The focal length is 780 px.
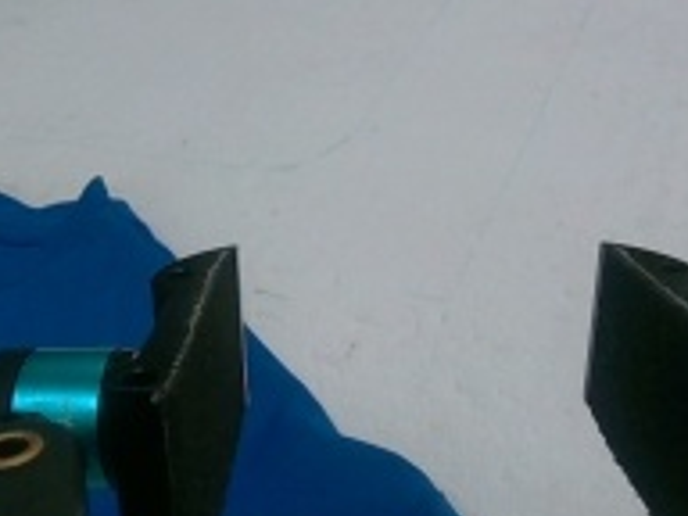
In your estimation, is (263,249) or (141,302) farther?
(263,249)

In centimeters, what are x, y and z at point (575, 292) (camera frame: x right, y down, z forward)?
(7.1, 1.1, 24.0)

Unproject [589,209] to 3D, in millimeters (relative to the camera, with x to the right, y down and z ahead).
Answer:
(84, -16, 267)

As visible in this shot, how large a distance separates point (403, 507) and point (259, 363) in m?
0.078

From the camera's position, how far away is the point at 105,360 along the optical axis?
84 millimetres

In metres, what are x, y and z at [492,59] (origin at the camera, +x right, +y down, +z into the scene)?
(0.066, -0.088, 0.354)

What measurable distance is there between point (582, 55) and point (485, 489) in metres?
0.216

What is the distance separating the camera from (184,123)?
14.27 inches

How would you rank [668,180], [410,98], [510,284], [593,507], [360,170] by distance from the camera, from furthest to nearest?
[410,98]
[360,170]
[668,180]
[510,284]
[593,507]

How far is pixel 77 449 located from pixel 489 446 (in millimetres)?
152

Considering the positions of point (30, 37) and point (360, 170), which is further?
point (30, 37)

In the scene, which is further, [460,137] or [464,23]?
[464,23]

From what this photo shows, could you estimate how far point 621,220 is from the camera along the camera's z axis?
260 millimetres

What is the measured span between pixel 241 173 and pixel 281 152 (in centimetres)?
1.9

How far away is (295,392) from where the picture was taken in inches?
8.88

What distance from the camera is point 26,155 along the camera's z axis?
14.49 inches

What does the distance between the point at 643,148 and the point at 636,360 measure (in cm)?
21.0

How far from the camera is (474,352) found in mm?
230

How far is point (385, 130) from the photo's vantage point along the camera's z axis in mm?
326

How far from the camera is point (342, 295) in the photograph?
0.847ft

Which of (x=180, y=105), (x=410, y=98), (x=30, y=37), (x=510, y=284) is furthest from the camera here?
(x=30, y=37)

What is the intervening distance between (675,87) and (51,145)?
0.275m

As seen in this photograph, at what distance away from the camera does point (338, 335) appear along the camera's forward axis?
245mm
